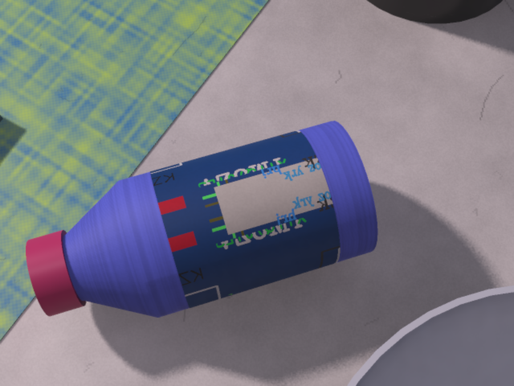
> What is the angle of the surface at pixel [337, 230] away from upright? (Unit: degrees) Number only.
40
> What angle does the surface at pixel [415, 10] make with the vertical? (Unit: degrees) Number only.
0
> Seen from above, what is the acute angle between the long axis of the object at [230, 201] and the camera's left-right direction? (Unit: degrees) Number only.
18
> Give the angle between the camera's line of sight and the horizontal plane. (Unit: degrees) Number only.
68
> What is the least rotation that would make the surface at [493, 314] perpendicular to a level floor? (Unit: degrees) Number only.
31
